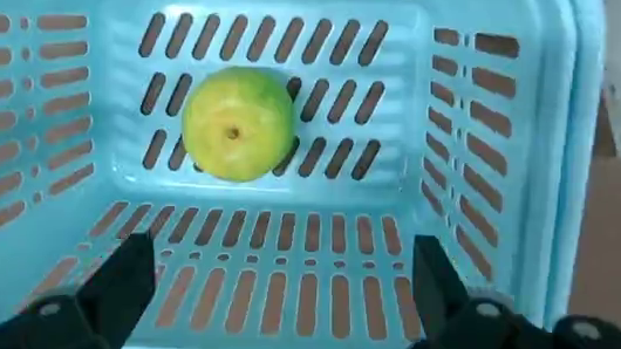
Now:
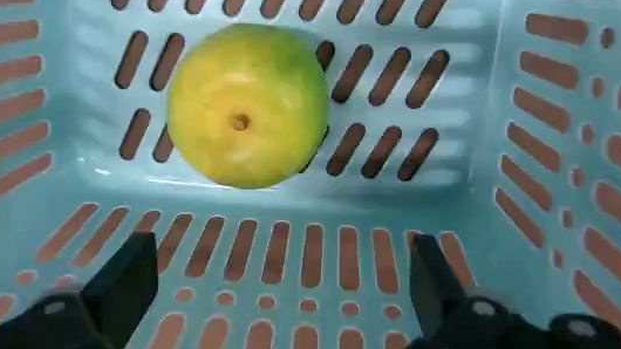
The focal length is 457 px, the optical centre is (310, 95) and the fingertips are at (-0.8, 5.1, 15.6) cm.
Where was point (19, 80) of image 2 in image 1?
[75, 109]
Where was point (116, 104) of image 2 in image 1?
[141, 127]
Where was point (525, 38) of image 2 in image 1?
[431, 71]
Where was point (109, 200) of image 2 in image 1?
[135, 199]
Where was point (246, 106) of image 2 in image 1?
[236, 122]
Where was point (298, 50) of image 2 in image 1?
[272, 84]
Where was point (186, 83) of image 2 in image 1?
[195, 109]
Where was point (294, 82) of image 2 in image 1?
[269, 104]
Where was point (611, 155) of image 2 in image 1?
[468, 146]
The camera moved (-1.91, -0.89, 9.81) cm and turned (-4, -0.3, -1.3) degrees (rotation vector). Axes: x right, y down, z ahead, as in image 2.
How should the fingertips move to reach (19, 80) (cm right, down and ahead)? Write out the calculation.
Match in image 1: (75, 109)
Lens distortion: small
Without the rotation = (75, 109) rotated by (4, 0.3, 1.3) degrees = (78, 72)
Disparity in x = 78 - 19 = 59 px
Pixels from centre = 78 - 310 = -232 px
Depth = (focal length * move right - pixels from centre * move ahead) / disparity = (457 * (-1.91) - (-232) * 9.81) / 59 = (-872.87 - (-2275.92)) / 59 = 1403.05 / 59 = 23.8 cm
Right of the camera ≈ -15.3 cm
Down from the camera ≈ -0.8 cm
From the fingertips = (right, down, depth) - fingertips = (-15.3, -0.8, 23.8) - (-0.8, 5.1, 15.6) = (-14.5, -5.9, 8.2) cm
Would closing now pinch that exact spot? no
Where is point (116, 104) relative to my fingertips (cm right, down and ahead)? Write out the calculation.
Match in image 1: (141, 127)
Lens distortion: small
Without the rotation = (141, 127) rotated by (4, 0.3, 1.3) degrees = (144, 91)
Disparity in x = 144 - 116 = 28 px
Pixels from centre = 144 - 310 = -166 px
Depth = (focal length * move right - pixels from centre * move ahead) / disparity = (457 * (-1.91) - (-166) * 9.81) / 28 = (-872.87 - (-1628.46)) / 28 = 755.59 / 28 = 27.0 cm
Right of the camera = (x - centre x) * depth / focal length = (116 - 310) * 27.0 / 457 = -11.5 cm
Down from the camera = (y - centre y) * depth / focal length = (104 - 95) * 27.0 / 457 = 0.5 cm
From the fingertips = (right, down, depth) - fingertips = (-11.5, 0.5, 27.0) - (-0.8, 5.1, 15.6) = (-10.7, -4.6, 11.4) cm
Would closing now pinch that exact spot? no
